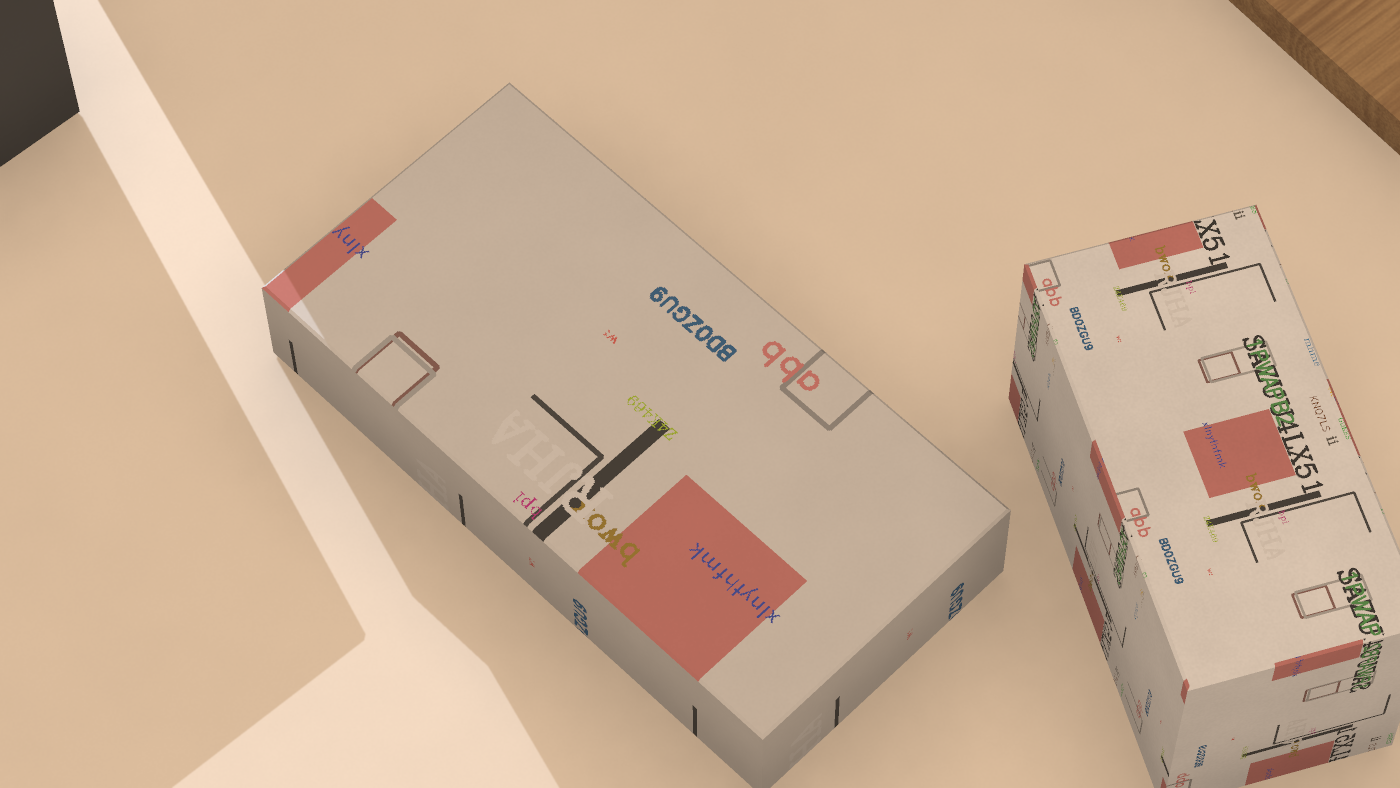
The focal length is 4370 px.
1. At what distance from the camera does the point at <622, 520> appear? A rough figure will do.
112cm
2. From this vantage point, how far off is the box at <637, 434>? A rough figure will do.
113cm
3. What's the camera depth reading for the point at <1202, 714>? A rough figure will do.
107cm
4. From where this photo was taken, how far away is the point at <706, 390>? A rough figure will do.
114cm
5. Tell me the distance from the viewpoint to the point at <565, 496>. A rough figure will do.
112cm
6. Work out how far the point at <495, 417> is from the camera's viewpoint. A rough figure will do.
114cm
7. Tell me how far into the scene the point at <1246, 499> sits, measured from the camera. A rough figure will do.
108cm
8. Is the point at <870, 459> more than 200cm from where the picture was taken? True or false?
false
